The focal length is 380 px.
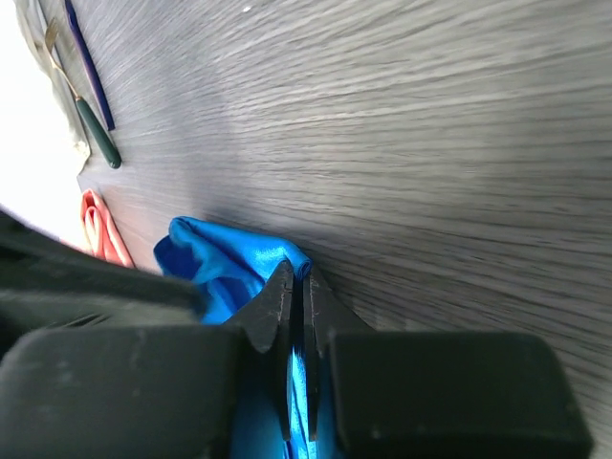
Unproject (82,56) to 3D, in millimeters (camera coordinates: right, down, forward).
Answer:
(-202, -155, 332)

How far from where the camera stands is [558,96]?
0.070 metres

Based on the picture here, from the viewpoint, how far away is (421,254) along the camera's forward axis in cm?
10.8

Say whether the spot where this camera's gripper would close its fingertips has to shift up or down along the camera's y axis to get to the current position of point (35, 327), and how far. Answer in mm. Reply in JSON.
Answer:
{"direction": "down", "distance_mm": 22}

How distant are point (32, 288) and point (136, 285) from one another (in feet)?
0.114

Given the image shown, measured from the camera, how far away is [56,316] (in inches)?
5.77

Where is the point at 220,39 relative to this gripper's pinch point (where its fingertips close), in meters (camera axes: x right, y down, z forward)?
(-0.034, -0.098, 0.007)

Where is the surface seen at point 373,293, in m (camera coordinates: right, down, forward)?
(0.023, 0.022, 0.130)

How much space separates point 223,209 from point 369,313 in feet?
0.355

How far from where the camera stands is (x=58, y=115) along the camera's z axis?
17.49 inches

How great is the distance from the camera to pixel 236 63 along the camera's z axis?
0.152m

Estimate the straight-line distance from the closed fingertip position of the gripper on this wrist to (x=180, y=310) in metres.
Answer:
0.052

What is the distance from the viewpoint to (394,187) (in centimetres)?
10.8

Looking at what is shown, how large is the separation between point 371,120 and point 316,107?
24 millimetres

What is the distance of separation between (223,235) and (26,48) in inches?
16.61

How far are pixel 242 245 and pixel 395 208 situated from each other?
91 mm

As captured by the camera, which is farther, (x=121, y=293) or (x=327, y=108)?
(x=121, y=293)

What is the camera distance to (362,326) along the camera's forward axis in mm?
87

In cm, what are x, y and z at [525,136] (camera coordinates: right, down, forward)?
(4.5, -1.9, 7.7)

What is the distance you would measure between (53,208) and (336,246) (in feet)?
2.532

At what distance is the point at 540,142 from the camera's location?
75 mm

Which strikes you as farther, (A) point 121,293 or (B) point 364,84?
(A) point 121,293

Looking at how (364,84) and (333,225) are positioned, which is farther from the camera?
(333,225)

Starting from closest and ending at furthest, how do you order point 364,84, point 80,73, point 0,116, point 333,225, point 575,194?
1. point 575,194
2. point 364,84
3. point 333,225
4. point 80,73
5. point 0,116

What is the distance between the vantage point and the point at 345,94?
11.1cm

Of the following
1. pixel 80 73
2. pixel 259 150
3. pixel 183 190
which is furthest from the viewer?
pixel 80 73

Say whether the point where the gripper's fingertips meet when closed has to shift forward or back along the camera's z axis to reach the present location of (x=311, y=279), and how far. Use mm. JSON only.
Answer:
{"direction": "back", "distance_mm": 24}
